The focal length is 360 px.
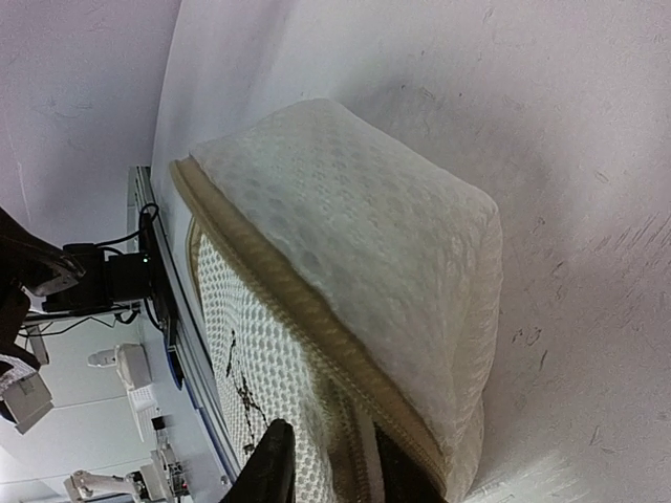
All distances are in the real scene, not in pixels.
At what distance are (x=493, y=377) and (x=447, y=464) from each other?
1.64 inches

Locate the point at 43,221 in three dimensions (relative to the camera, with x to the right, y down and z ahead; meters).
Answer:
(-0.486, -0.053, 0.481)

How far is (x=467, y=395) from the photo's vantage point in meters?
0.091

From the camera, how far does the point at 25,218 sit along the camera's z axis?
458 mm

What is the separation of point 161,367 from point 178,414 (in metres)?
0.097

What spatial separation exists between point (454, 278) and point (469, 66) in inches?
2.62

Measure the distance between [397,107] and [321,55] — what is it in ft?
0.193

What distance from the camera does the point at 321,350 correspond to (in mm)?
68

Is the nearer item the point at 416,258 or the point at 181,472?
the point at 416,258

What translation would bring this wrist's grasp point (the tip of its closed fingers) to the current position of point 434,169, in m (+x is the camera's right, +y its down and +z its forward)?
(0.031, -0.076, 0.007)

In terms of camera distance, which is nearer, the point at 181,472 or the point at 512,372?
the point at 512,372

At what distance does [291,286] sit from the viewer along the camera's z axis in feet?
0.237

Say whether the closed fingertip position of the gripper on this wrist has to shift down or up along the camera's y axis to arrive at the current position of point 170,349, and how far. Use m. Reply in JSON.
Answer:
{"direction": "down", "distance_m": 0.079}

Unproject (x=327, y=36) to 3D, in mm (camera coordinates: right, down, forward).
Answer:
(0, -100, 146)

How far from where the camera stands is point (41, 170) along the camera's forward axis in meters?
0.424

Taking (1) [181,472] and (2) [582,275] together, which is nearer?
(2) [582,275]

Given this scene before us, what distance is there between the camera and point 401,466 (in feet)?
0.219

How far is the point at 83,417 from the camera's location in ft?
4.573

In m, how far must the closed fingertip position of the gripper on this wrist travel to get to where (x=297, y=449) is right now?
0.012

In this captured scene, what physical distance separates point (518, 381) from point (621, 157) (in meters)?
0.068

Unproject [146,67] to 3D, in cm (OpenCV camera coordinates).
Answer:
(-25.9, -26.3, 42.2)

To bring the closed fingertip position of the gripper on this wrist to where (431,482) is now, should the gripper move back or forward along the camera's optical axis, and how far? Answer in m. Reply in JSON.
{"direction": "back", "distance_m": 0.035}

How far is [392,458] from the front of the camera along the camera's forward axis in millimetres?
65

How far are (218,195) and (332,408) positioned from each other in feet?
0.187

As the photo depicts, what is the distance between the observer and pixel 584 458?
7.3 centimetres

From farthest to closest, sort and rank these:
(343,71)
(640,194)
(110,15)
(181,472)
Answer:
(181,472) → (110,15) → (343,71) → (640,194)

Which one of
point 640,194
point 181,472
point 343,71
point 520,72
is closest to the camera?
point 640,194
